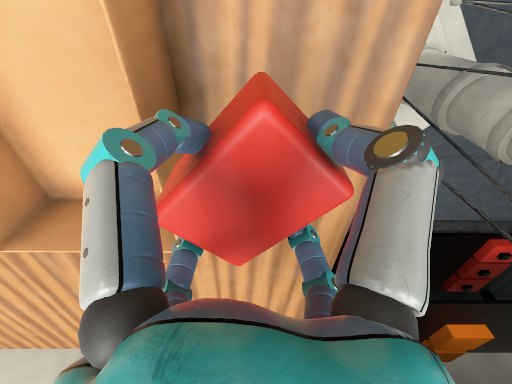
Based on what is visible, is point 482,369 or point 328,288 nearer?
point 328,288

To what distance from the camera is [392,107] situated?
0.789 ft

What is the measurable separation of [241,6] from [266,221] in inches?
7.26

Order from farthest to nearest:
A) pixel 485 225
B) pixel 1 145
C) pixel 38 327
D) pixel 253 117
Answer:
pixel 485 225
pixel 38 327
pixel 1 145
pixel 253 117

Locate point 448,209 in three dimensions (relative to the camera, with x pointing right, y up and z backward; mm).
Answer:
(1284, -117, -1524)

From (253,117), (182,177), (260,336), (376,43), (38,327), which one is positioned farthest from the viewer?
(38,327)

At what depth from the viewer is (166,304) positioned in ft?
0.15

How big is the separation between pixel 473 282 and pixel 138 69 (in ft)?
8.77

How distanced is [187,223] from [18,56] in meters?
0.25

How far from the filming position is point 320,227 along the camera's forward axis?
35.9cm

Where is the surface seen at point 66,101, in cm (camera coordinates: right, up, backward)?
(-19.1, 9.1, -23.1)

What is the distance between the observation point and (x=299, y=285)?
0.47m

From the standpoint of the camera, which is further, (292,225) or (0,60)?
(0,60)

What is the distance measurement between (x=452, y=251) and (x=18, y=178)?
2311 millimetres

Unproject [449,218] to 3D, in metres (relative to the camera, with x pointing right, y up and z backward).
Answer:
(1.337, -0.183, -1.579)

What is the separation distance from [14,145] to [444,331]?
1935 millimetres

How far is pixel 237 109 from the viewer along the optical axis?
3.61 inches

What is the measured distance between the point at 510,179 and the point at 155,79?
6.551 feet

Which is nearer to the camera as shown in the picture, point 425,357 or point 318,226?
point 425,357

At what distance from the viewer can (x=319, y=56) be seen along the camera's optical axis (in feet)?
0.69

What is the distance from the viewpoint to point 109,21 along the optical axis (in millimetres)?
121

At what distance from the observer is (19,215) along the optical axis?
0.27 metres

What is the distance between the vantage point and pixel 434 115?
0.59 meters
